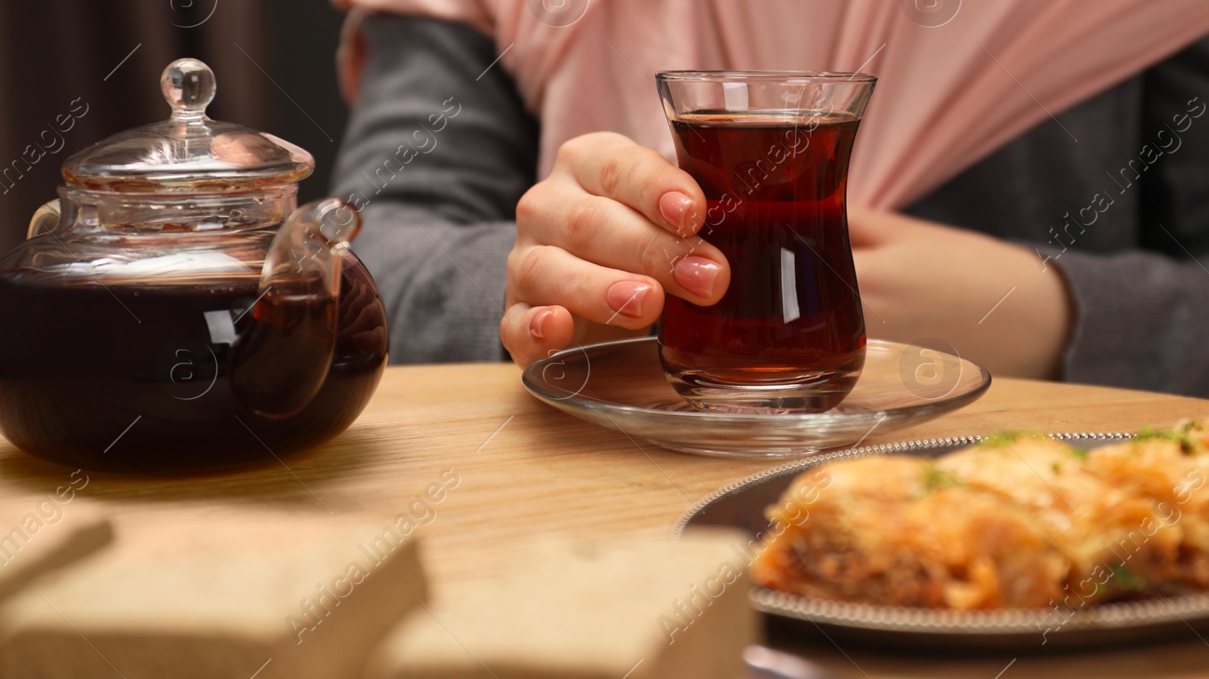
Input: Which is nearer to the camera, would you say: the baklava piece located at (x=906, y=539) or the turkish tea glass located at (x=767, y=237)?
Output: the baklava piece
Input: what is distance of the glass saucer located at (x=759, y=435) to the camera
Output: 605 millimeters
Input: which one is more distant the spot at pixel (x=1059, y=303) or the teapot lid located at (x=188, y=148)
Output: the spot at pixel (x=1059, y=303)
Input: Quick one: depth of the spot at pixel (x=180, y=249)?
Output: 599 millimeters
